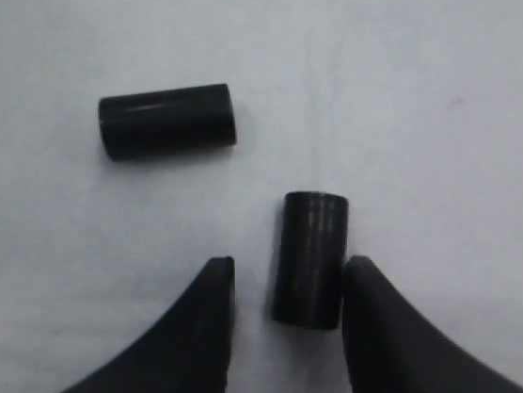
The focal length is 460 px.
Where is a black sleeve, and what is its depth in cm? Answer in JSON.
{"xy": [309, 258], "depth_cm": 11.9}
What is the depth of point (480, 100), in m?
0.151
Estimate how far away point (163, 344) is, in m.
0.074
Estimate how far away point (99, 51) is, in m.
0.138
